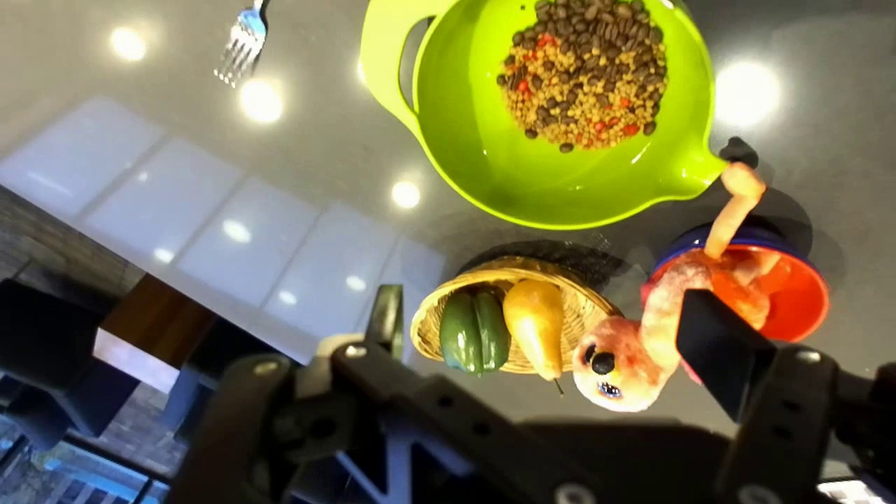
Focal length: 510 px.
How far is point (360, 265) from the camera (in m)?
0.645
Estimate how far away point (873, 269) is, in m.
0.452
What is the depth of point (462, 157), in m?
0.412
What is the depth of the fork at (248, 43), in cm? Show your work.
Real size ≈ 3.0 cm
Edge pixels: (229, 36), (261, 49)
Apparent size = √((261 − 229)² + (49 − 36)²) = 35 px
Depth = focal length × real size ÷ apparent size = 510 × 3.0 ÷ 35 = 43.7 cm
